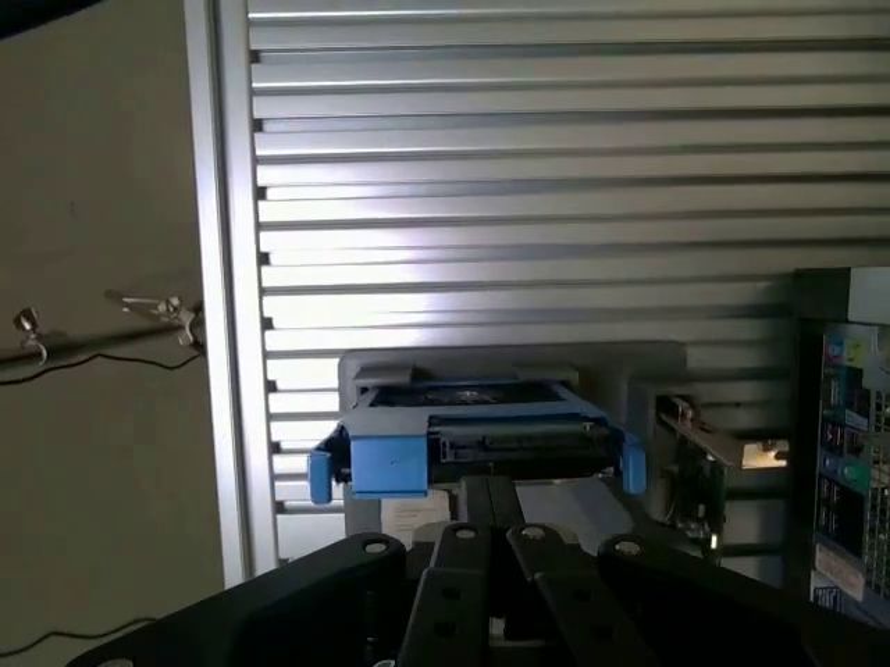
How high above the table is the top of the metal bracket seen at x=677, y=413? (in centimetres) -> 12.9 centimetres
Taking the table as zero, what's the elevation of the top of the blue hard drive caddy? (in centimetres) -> 16.7 centimetres
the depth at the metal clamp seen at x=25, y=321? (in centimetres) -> 52.2 centimetres
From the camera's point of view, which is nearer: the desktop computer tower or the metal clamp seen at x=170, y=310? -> the desktop computer tower
